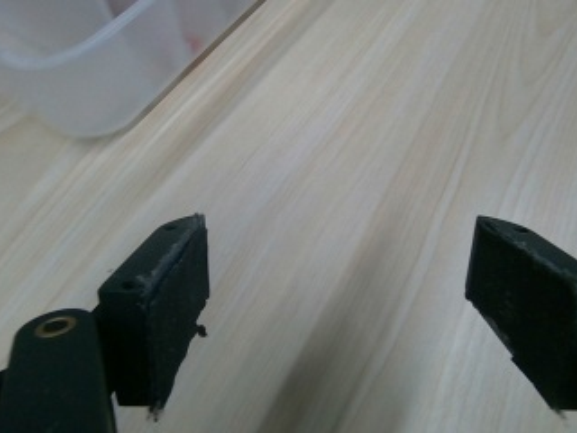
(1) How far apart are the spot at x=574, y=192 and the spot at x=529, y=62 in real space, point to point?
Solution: 0.079 m.
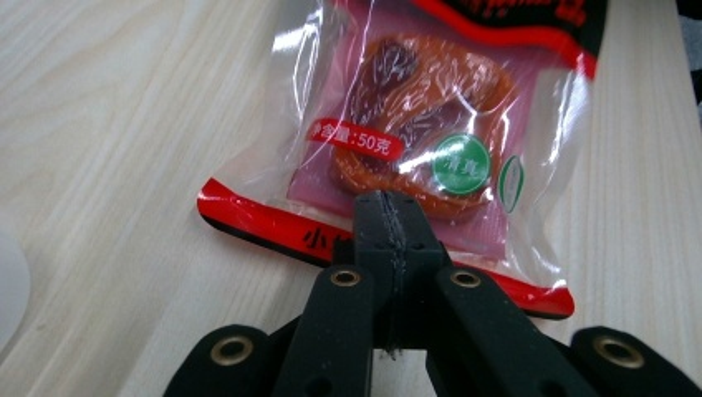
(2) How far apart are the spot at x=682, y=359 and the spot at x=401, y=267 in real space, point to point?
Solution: 0.107 m.
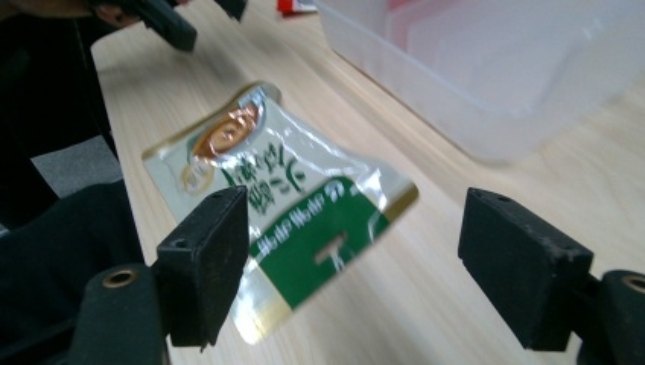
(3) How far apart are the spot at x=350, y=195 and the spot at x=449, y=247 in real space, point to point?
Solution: 0.061 m.
